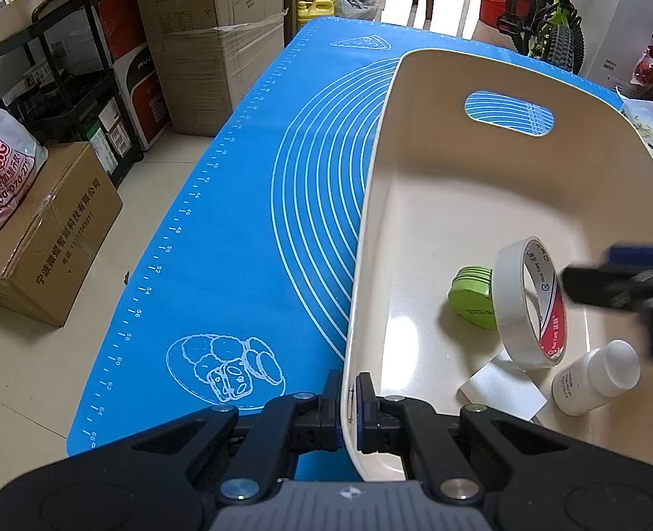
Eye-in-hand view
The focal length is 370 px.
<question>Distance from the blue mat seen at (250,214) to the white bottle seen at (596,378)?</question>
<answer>About 28.1 cm</answer>
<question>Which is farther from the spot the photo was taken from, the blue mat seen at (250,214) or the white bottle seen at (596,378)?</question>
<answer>The blue mat</answer>
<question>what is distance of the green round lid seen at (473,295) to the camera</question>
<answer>About 22.4 cm</answer>
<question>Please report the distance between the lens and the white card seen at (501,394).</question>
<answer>About 19.6 cm</answer>
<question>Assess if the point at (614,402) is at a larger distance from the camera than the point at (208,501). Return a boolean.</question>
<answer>True</answer>
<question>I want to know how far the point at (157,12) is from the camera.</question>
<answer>About 72.6 cm</answer>
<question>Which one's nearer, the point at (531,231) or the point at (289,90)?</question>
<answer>The point at (531,231)</answer>
